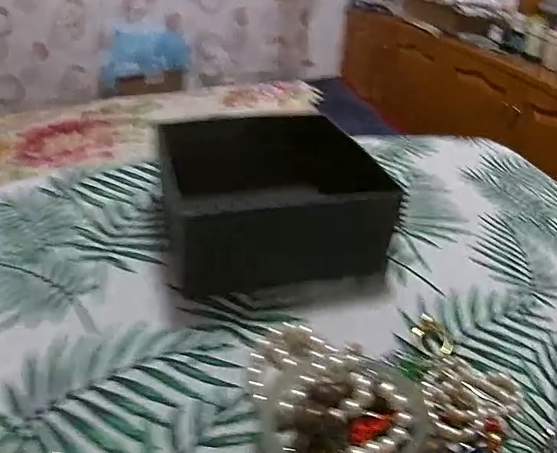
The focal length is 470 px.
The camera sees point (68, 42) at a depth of 182 cm.
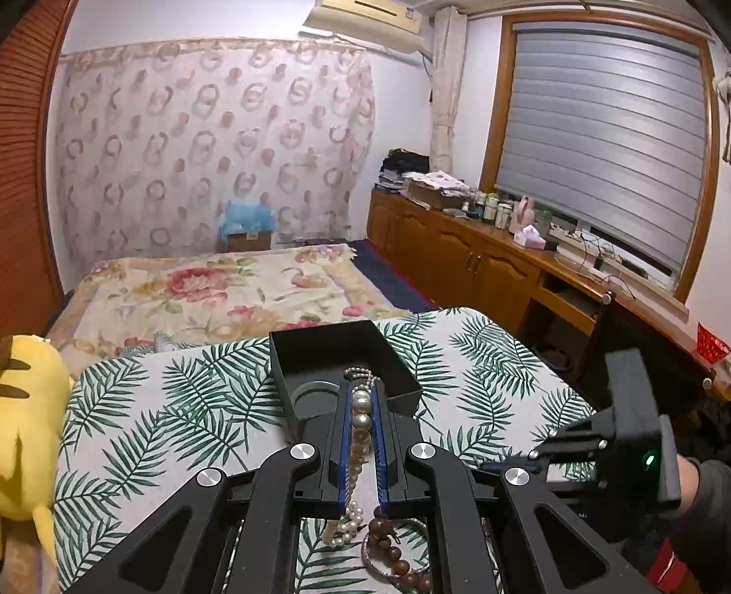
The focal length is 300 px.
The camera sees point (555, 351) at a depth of 147 cm.
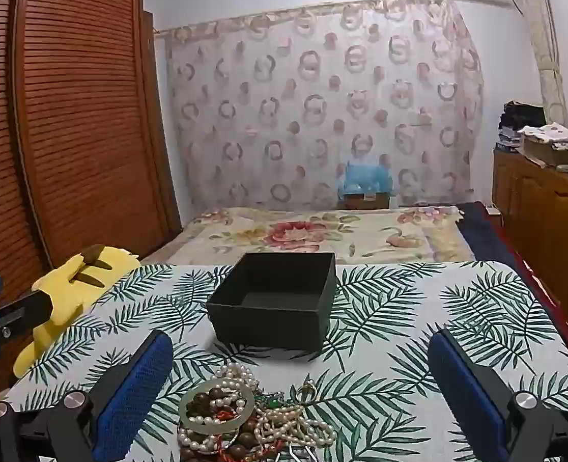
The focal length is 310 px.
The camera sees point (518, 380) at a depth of 22 cm.
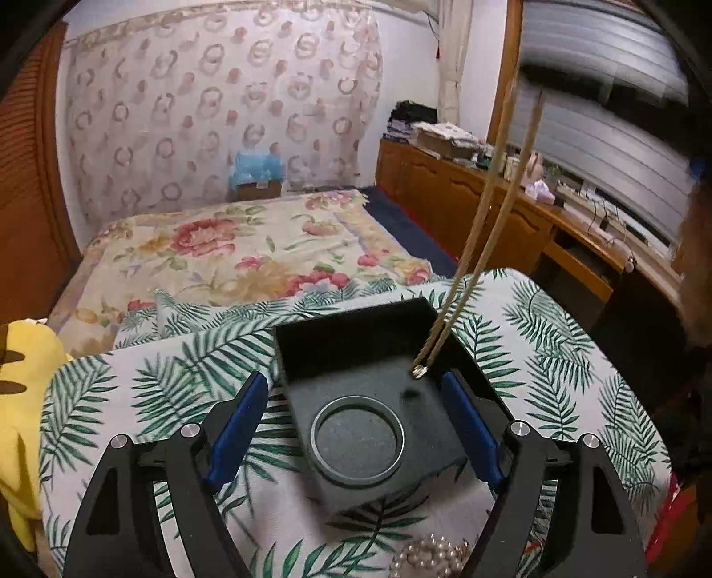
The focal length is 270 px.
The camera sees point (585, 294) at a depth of 110 cm.
